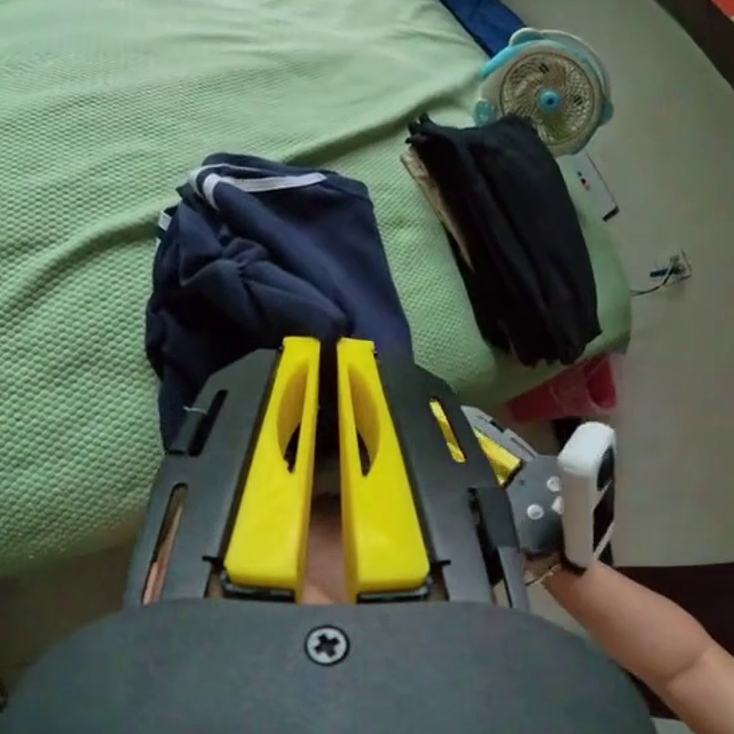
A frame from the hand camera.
- Tell me how far into the scene the spot at column 622, row 96 sits, measured from the camera. In millimetres, please.
- ~901 mm
- Tell me how far into the scene the spot at column 30, row 449 sits, measured from the camera. In millimetres, please.
- ~224 mm
- Tell me how far into the scene the spot at column 617, row 535 sits, measured from the camera. In millimetres, please.
- ~1285 mm
- Tell me how far into the scene the spot at column 415, row 191 sits, measured from the camera. In millimetres, please.
- ~523 mm
- Tell me how far into the scene the spot at column 461, row 167 sits, measured from the camera. In millimetres, please.
- ~468 mm
- Tell me how far into the scene the spot at column 68, row 358 sits, measured from the camera. In millimetres, please.
- ~254 mm
- Estimate depth: the spot at column 137, row 266. In millimetres, please.
- ~300 mm
